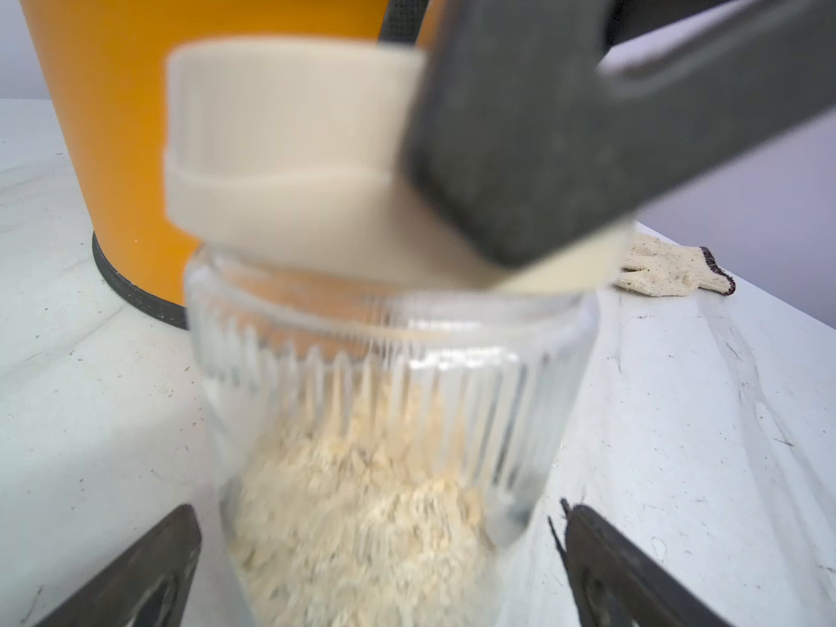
The TCP, moving up or down in the tool frame to center on the orange bin at (118, 140), needs to go 8.2 cm up.
The gripper's remaining advance to be level with the orange bin at (118, 140) is 11.5 cm.
The off-center distance of the orange bin at (118, 140) from the gripper centerline is 11.9 cm to the left.
